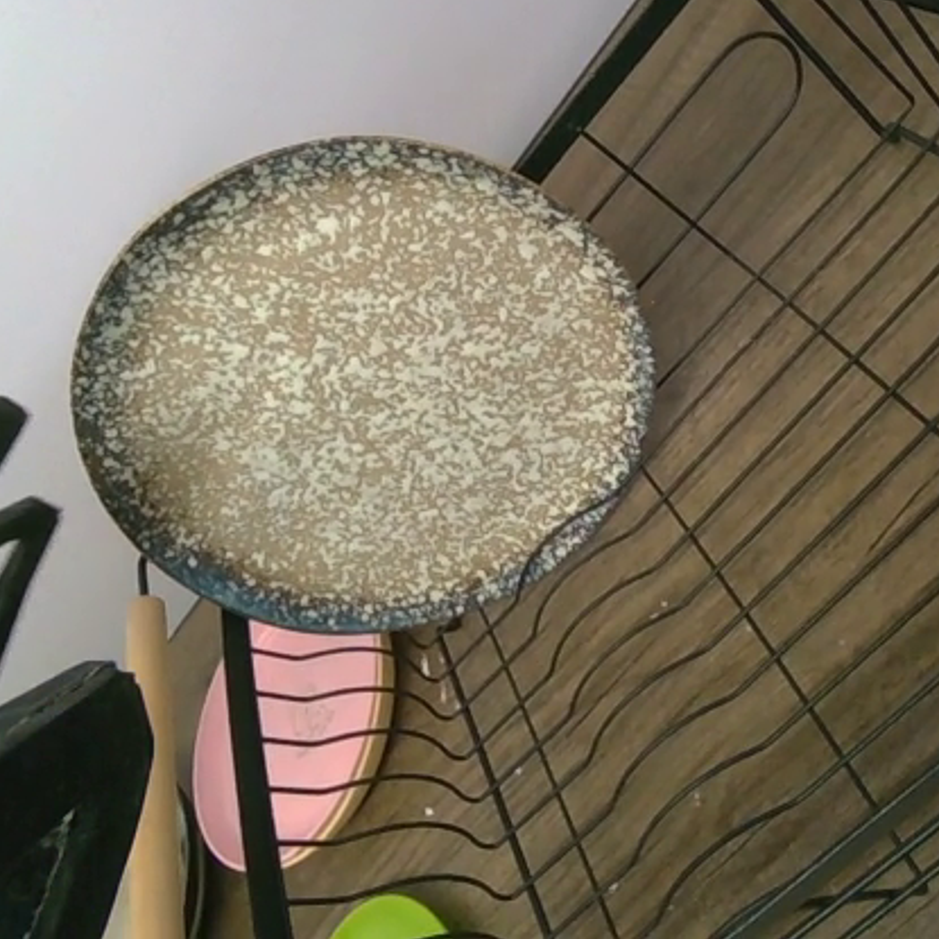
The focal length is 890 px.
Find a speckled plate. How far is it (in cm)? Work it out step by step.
Pixel: (365, 369)
Edges: (73, 384), (652, 384)
Size in the image = 652 - 73 = 579 px
Real size ≈ 27.2 cm
Distance = focal length × real size / size in the image = 890 × 27.2 / 579 = 41.8 cm
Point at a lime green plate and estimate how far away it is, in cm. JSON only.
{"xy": [378, 908], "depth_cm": 49.5}
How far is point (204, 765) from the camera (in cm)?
63.9
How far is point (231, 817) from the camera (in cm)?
60.0
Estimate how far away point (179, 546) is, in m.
0.444
